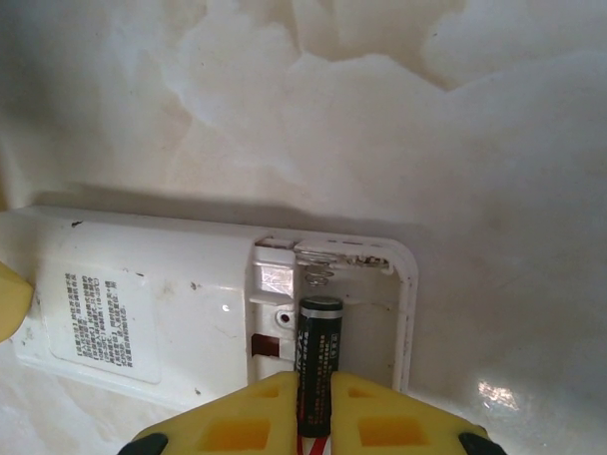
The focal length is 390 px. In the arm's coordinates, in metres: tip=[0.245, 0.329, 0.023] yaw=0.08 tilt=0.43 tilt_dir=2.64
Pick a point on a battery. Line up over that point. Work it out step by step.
Battery: pixel (318, 349)
Spot straight below the gripper: (330, 365)
Error right in the image ≈ 0.002 m
Error up in the image ≈ 0.012 m
Image right, in the arm's axes = (cos(yaw), sin(yaw)) = (cos(0.08), sin(0.08)) = (0.997, 0.080)
Image up, in the arm's axes = (-sin(yaw), cos(yaw)) = (-0.080, 0.997)
Move = error right × image right + error up × image up = 0.002 × (0.997, 0.080) + 0.012 × (-0.080, 0.997) = (0.001, 0.012) m
Goal = tip + move = (0.245, 0.329) + (0.001, 0.012) = (0.246, 0.341) m
Length of the move = √(0.001² + 0.012²) = 0.012 m
Lined up already (within 0.02 m)? 0.012 < 0.02, so yes
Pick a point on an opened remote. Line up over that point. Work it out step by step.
Opened remote: pixel (141, 299)
Spot straight below the gripper: (330, 365)
Error right in the image ≈ -0.045 m
Error up in the image ≈ 0.019 m
Image right, in the arm's axes = (cos(yaw), sin(yaw)) = (cos(0.08), sin(0.08)) = (0.997, 0.080)
Image up, in the arm's axes = (-sin(yaw), cos(yaw)) = (-0.080, 0.997)
Move = error right × image right + error up × image up = -0.045 × (0.997, 0.080) + 0.019 × (-0.080, 0.997) = (-0.046, 0.015) m
Goal = tip + move = (0.245, 0.329) + (-0.046, 0.015) = (0.199, 0.344) m
Length of the move = √((-0.046)² + 0.015²) = 0.048 m
Lined up already (within 0.02 m)? 0.048 ≥ 0.02, so no
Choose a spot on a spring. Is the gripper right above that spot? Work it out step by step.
Spring: pixel (315, 267)
Spot straight below the gripper: (330, 365)
Error right in the image ≈ -0.002 m
Error up in the image ≈ 0.028 m
Image right, in the arm's axes = (cos(yaw), sin(yaw)) = (cos(0.08), sin(0.08)) = (0.997, 0.080)
Image up, in the arm's axes = (-sin(yaw), cos(yaw)) = (-0.080, 0.997)
Move = error right × image right + error up × image up = -0.002 × (0.997, 0.080) + 0.028 × (-0.080, 0.997) = (-0.004, 0.028) m
Goal = tip + move = (0.245, 0.329) + (-0.004, 0.028) = (0.241, 0.357) m
Length of the move = √((-0.004)² + 0.028²) = 0.028 m
Lined up (within 0.02 m)? 0.028 ≥ 0.02, so no
